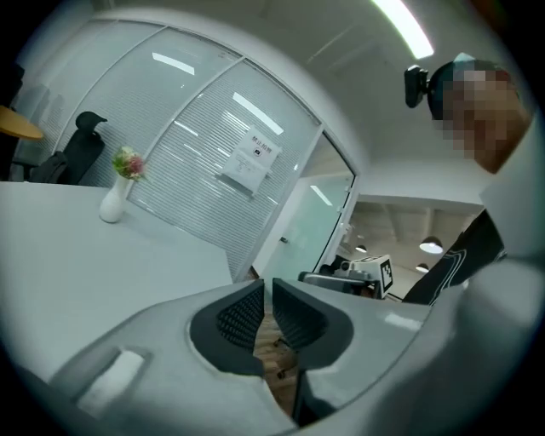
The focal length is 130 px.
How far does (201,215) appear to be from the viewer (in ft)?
2.943

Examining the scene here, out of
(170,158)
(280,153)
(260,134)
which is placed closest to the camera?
(170,158)

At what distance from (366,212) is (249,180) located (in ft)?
17.632

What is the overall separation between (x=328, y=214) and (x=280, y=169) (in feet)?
3.549

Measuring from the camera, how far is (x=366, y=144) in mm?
1762

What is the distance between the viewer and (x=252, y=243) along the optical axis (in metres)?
1.117

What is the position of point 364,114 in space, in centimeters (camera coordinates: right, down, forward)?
(158.5, -177.6, 156.8)

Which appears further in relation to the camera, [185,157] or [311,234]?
[311,234]

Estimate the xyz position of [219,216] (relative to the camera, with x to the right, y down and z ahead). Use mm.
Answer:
(-416, -6, 959)

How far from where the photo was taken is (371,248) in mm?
4656

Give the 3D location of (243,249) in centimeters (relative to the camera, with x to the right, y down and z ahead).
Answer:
(-25.8, 28.3, 108.5)

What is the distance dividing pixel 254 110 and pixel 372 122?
2.210 m

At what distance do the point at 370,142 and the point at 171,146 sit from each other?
2.923 metres

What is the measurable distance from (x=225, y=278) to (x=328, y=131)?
69.57 inches

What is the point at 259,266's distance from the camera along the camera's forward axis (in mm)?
2408

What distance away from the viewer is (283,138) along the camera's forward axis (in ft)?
3.623

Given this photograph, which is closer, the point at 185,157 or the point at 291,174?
the point at 185,157

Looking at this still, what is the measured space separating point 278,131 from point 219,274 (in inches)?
48.48

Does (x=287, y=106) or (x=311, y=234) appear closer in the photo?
(x=287, y=106)

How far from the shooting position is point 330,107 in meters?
1.309

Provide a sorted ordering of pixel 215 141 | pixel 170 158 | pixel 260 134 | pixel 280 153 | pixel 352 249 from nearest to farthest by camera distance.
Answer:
pixel 170 158 < pixel 215 141 < pixel 260 134 < pixel 280 153 < pixel 352 249

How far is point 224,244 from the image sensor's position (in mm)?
1004

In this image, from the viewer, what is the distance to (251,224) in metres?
1.091
